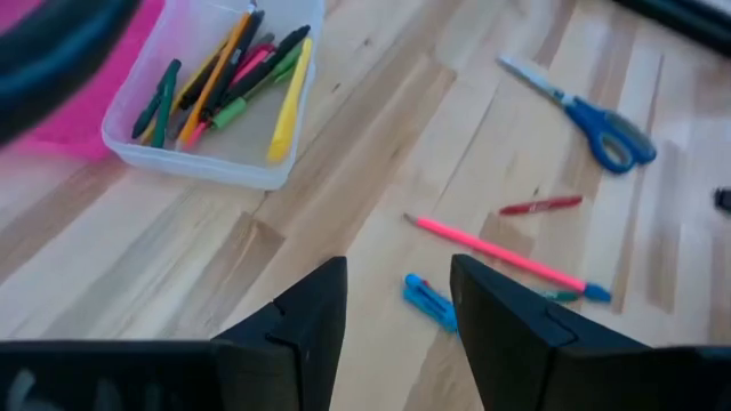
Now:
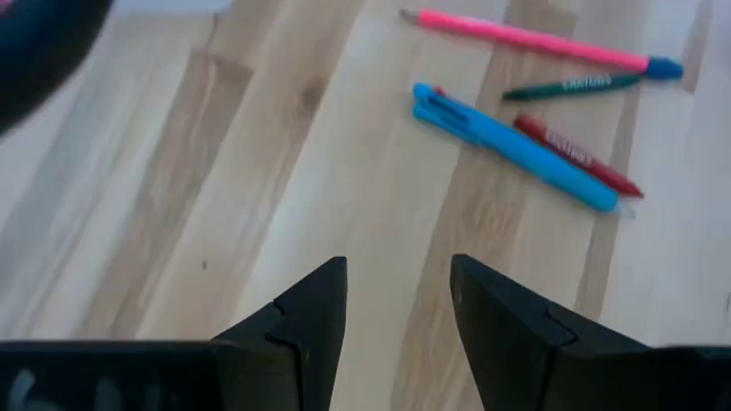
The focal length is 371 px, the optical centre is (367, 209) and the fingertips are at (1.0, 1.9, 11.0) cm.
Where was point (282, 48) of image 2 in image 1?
[311, 225]
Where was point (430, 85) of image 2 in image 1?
[419, 276]
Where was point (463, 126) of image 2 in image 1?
[441, 314]
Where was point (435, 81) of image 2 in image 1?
[423, 275]
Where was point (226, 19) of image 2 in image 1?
[273, 196]
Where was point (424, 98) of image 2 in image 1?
[413, 286]
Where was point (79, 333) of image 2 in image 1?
out of view
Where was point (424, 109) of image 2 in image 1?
[412, 294]
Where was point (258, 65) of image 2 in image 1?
[290, 234]
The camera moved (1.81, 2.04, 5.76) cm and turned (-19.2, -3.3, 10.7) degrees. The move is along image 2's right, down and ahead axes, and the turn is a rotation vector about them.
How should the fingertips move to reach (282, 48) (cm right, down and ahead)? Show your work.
Same point in image 1: (311, 225)
Lens distortion: small
With the camera's turn undone = (311, 225) rotated by (19.2, 3.3, -10.7) degrees = (323, 107)
Disparity in y = 107 - 48 = 59 px
Pixels from centre = 107 - 209 = -102 px
Depth = (focal length × move down - pixels from centre × move ahead) / disparity = (371 × 2.04 - (-102) × 5.76) / 59 = (756.84 - (-587.52)) / 59 = 1344.36 / 59 = 22.8 cm
Right of the camera = (x - centre x) × depth / focal length = (282 - 367) × 22.8 / 371 = -5.2 cm
Down from the camera = (y - centre y) × depth / focal length = (48 - 209) × 22.8 / 371 = -9.9 cm
From the fingertips = (right, down, depth) - fingertips = (-5.2, -9.9, 22.8) - (1.0, 1.9, 11.0) = (-6.2, -11.8, 11.8) cm
If I closed now, would that point be between the fingertips? no
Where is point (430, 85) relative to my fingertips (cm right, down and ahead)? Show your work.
Same point in image 1: (419, 276)
Lens distortion: small
With the camera's turn undone = (419, 276) rotated by (19.2, 3.3, -10.7) degrees = (441, 138)
Disparity in y = 138 - 85 = 53 px
Pixels from centre = 138 - 209 = -71 px
Depth = (focal length × move down - pixels from centre × move ahead) / disparity = (371 × 2.04 - (-71) × 5.76) / 53 = (756.84 - (-408.96)) / 53 = 1165.8 / 53 = 22.0 cm
Right of the camera = (x - centre x) × depth / focal length = (430 - 367) × 22.0 / 371 = 3.7 cm
Down from the camera = (y - centre y) × depth / focal length = (85 - 209) × 22.0 / 371 = -7.4 cm
From the fingertips = (right, down, depth) - fingertips = (3.7, -7.4, 22.0) - (1.0, 1.9, 11.0) = (2.7, -9.3, 11.0) cm
If I closed now, would that point be between the fingertips? no
